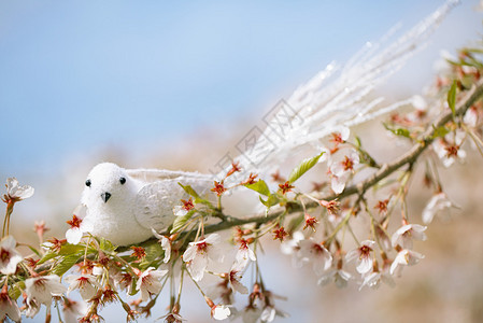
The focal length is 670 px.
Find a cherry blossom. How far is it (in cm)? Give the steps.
Position in the image: (202, 255)
Endpoints: (189, 272), (218, 235)
Size in pixels = sqrt((218 - 189)^2 + (272 - 235)^2) = 47 px
True size ≈ 3.1 cm
Distance from the camera = focal length * true size / size in pixels = 670 * 3.1 / 47 = 44.2 cm
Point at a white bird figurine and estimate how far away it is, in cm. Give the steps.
Position in the image: (133, 200)
Endpoints: (86, 211), (212, 182)
Size in pixels = sqrt((212 - 86)^2 + (211 - 182)^2) = 129 px
True size ≈ 8.6 cm
Distance from the camera = focal length * true size / size in pixels = 670 * 8.6 / 129 = 44.7 cm
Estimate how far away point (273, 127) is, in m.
0.539
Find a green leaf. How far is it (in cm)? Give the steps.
Position in the image: (303, 168)
Endpoints: (288, 180), (323, 152)
Size in pixels = sqrt((323 - 288)^2 + (180 - 152)^2) = 45 px
True size ≈ 3.1 cm
Distance from the camera = focal length * true size / size in pixels = 670 * 3.1 / 45 = 46.2 cm
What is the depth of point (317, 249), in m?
0.509
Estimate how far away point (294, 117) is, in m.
0.541
